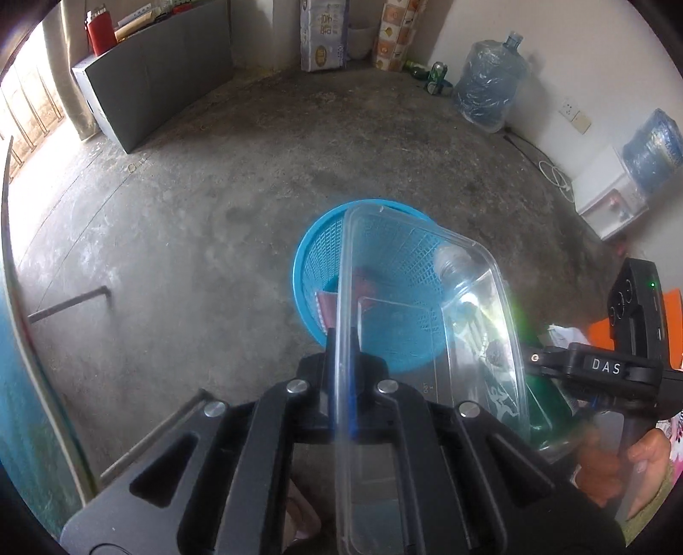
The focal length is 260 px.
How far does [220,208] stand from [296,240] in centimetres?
22.4

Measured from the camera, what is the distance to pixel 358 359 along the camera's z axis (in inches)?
3.62

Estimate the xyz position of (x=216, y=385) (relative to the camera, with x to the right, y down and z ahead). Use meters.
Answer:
(-0.265, 0.233, 0.465)

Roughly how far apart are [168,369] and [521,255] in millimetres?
1002

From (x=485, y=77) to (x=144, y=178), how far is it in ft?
4.248

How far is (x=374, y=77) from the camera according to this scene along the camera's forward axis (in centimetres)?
93.8

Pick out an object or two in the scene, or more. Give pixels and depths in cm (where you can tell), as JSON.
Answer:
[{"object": "clear plastic container", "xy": [426, 325]}, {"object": "concrete floor", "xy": [192, 192], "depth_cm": 61.4}, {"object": "blue basket", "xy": [311, 265]}]

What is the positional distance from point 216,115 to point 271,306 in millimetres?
732

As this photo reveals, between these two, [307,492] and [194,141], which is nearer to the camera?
[307,492]

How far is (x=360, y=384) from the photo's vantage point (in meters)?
0.084

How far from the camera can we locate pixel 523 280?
65.3cm

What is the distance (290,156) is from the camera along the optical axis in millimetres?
692

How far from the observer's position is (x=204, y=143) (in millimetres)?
681

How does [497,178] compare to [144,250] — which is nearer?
[144,250]

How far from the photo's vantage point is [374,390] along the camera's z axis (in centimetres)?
7.9

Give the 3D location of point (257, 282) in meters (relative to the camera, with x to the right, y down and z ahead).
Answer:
(-0.190, 0.021, 0.553)

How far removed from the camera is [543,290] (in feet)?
2.135

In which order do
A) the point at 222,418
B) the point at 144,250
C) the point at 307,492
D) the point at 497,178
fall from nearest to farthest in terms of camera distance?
the point at 222,418 < the point at 307,492 < the point at 144,250 < the point at 497,178
